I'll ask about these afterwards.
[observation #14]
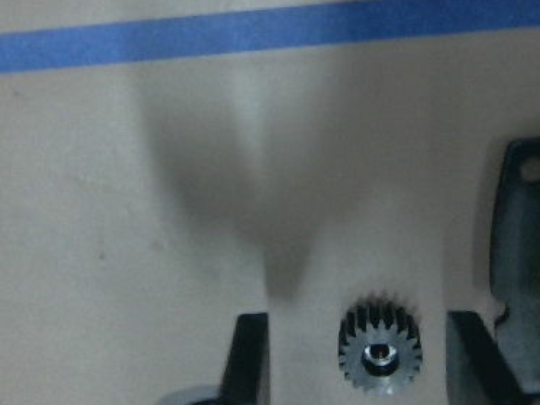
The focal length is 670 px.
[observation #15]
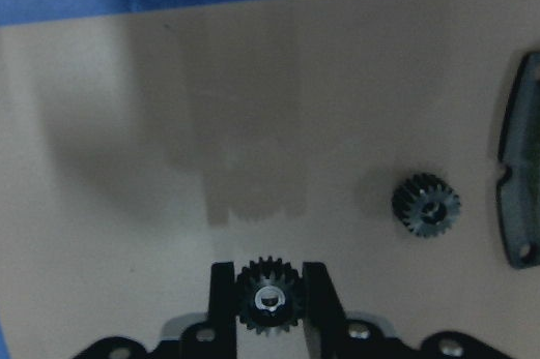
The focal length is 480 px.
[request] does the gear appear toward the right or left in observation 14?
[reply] right
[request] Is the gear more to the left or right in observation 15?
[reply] right
